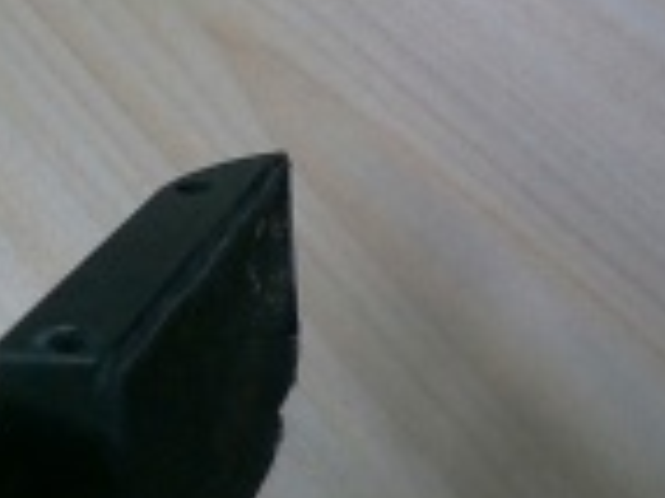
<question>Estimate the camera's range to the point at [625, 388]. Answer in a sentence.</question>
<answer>The distance from the camera to the point at [625, 388] is 12.3cm.</answer>
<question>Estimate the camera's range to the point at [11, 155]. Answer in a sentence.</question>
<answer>The distance from the camera to the point at [11, 155] is 15.6cm.</answer>
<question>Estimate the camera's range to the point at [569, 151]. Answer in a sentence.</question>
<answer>The distance from the camera to the point at [569, 151] is 13.4cm.</answer>
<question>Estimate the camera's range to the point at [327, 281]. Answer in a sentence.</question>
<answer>The distance from the camera to the point at [327, 281] is 13.8cm.</answer>
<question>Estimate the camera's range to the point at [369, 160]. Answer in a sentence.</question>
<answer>The distance from the camera to the point at [369, 160] is 14.1cm.</answer>
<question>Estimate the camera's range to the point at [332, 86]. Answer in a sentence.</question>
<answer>The distance from the camera to the point at [332, 86] is 14.7cm.</answer>
